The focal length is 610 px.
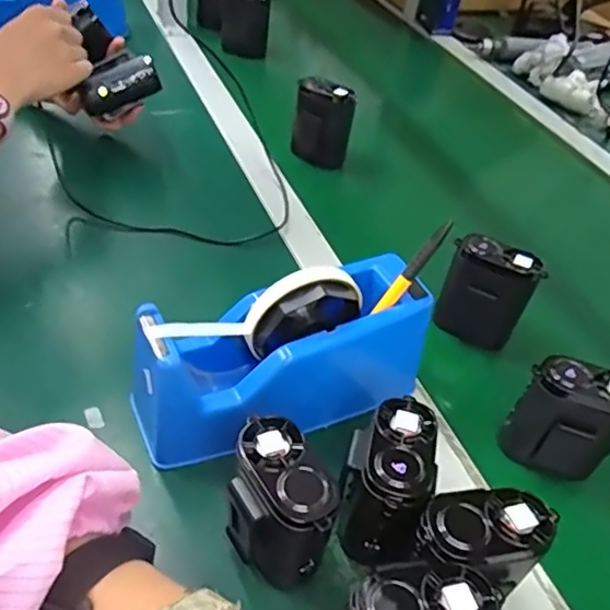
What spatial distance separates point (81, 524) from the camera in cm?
27.7

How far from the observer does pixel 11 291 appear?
0.514 metres

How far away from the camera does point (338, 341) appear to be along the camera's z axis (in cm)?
39.7

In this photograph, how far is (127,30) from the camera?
94.3 cm

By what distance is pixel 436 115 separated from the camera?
1192 mm

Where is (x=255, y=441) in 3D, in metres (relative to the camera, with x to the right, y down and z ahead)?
(-0.028, 0.075, 0.329)

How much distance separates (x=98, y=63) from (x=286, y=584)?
552mm

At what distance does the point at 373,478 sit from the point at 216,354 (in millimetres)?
153

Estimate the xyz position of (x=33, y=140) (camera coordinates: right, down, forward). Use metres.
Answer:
(-0.274, -0.163, 0.621)

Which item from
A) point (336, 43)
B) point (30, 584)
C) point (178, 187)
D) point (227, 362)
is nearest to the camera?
point (30, 584)

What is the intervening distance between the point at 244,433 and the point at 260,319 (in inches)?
3.42

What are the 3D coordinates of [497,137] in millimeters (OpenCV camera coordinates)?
(314, -271, 1058)

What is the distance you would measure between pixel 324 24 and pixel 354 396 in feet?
4.844

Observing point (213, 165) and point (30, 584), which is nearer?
point (30, 584)

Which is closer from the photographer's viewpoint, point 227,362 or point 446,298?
point 227,362

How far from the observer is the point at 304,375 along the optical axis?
39.8 cm

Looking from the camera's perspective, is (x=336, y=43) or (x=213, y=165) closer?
(x=213, y=165)

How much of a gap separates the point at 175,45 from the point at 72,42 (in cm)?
43.4

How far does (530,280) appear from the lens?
0.499 meters

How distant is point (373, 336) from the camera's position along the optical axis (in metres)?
0.411

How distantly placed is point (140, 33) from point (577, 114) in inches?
25.84

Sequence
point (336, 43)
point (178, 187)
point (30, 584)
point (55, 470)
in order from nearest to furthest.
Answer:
point (30, 584), point (55, 470), point (178, 187), point (336, 43)

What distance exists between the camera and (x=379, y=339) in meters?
0.416
